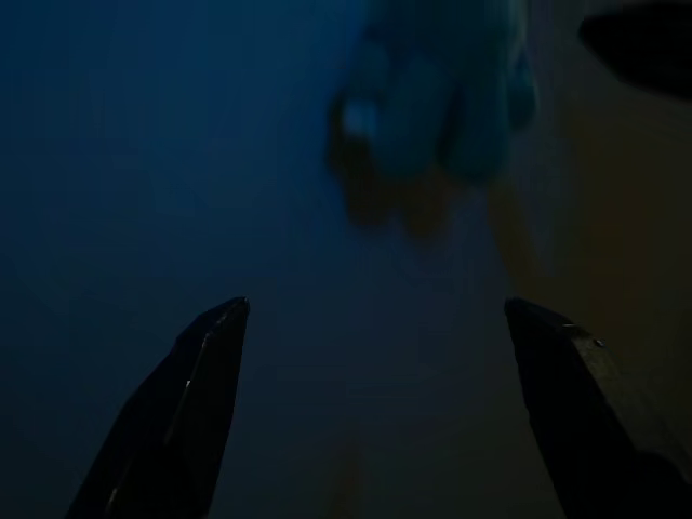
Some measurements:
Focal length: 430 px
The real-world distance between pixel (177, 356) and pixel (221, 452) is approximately 2.5 centimeters.
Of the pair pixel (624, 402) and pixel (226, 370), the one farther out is pixel (226, 370).
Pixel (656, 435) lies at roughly 6.3 centimeters from the camera.
